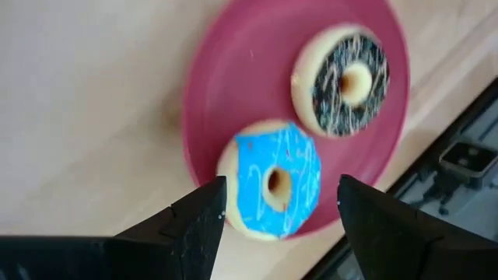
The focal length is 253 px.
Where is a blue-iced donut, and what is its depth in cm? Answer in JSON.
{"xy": [269, 187], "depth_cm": 17.3}
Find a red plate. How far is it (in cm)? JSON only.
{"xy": [225, 92], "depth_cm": 17.1}
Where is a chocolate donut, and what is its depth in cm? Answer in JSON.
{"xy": [341, 80], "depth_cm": 18.1}
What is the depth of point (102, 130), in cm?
15.2
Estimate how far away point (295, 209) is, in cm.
17.3
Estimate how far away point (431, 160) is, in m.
0.298
